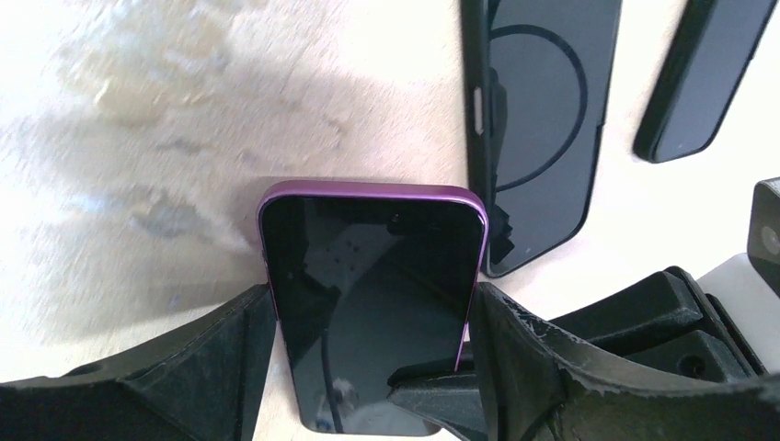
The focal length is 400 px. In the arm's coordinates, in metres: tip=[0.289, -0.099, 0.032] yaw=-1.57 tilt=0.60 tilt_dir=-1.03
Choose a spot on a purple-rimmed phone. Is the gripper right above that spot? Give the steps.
Purple-rimmed phone: pixel (372, 249)
Spot straight below the gripper: (375, 291)
Error right in the picture ≈ -0.004 m
Error up in the picture ≈ 0.024 m
Picture right, in the arm's axes = (cos(yaw), sin(yaw)) = (cos(-1.57), sin(-1.57)) = (0.001, -1.000)
Picture up, in the arm's axes = (-sin(yaw), cos(yaw)) = (1.000, 0.001)
Move = error right × picture right + error up × picture up = -0.004 × (0.001, -1.000) + 0.024 × (1.000, 0.001) = (0.024, 0.004) m
Goal = tip + move = (0.289, -0.099) + (0.024, 0.004) = (0.313, -0.095) m
Length of the move = √(0.024² + 0.004²) = 0.024 m
Lined up (within 0.02 m)? 0.024 ≥ 0.02, so no
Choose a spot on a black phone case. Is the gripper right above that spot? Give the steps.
Black phone case: pixel (537, 129)
Spot straight below the gripper: (375, 291)
Error right in the picture ≈ 0.086 m
Error up in the picture ≈ 0.046 m
Picture right, in the arm's axes = (cos(yaw), sin(yaw)) = (cos(-1.57), sin(-1.57)) = (0.001, -1.000)
Picture up, in the arm's axes = (-sin(yaw), cos(yaw)) = (1.000, 0.001)
Move = error right × picture right + error up × picture up = 0.086 × (0.001, -1.000) + 0.046 × (1.000, 0.001) = (0.046, -0.086) m
Goal = tip + move = (0.289, -0.099) + (0.046, -0.086) = (0.335, -0.185) m
Length of the move = √(0.046² + (-0.086)²) = 0.098 m
Lined up (within 0.02 m)? 0.098 ≥ 0.02, so no
